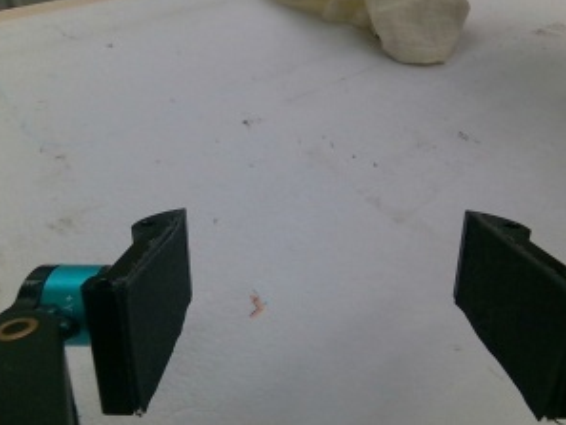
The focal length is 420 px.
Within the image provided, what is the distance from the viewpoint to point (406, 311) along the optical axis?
0.607ft

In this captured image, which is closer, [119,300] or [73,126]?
[119,300]

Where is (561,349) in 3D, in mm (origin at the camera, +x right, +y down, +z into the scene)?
(48, 24, 70)

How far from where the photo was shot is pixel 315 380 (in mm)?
162

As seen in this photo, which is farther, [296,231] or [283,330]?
[296,231]

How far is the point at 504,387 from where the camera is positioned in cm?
16.4

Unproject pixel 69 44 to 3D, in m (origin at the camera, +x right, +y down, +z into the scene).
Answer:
(-0.175, -0.137, 0.338)

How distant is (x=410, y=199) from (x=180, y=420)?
0.534 ft

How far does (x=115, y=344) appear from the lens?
71mm

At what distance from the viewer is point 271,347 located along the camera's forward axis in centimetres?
17.0

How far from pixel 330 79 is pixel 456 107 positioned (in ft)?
0.317

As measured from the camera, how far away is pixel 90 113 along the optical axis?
276 mm

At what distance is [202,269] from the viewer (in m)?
0.194

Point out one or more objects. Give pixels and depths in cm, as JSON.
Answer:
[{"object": "cloth", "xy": [412, 21], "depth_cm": 33.6}]

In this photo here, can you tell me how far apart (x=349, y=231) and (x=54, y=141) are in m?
0.186

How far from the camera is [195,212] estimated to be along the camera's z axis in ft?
0.719

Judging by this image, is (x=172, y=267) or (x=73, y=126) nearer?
(x=172, y=267)

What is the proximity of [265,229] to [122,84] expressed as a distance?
0.172 m
